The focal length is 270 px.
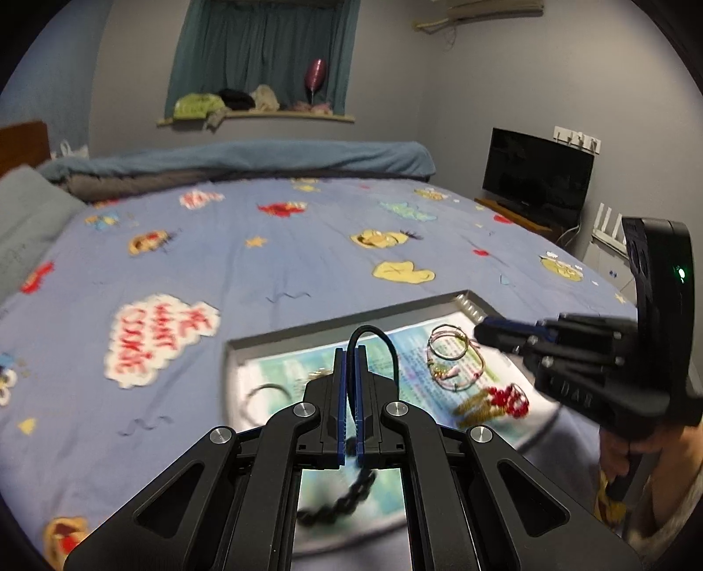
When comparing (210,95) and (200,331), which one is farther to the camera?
(210,95)

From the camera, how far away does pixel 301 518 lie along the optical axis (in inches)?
5.15

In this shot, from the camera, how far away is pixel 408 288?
0.389m

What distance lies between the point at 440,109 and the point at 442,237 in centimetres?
204.9

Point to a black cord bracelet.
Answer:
[382, 341]

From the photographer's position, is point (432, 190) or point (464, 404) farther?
point (432, 190)

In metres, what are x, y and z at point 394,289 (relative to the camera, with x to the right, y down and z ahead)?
(0.061, -0.001, 0.384)

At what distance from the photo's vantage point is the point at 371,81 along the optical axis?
1.833 metres

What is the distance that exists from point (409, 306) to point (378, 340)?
0.053 meters

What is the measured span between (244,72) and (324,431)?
2.895 meters

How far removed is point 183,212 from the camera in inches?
23.28

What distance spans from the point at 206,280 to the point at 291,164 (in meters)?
0.782

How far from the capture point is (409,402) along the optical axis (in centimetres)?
22.9

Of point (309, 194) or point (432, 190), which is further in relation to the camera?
point (432, 190)

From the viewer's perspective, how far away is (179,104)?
134.0 cm

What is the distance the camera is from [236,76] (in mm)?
1773

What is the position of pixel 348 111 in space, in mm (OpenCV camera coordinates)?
(-31, -1516, 1942)

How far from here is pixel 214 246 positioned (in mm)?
457

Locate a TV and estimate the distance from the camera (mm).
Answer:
[538,176], 1172 mm
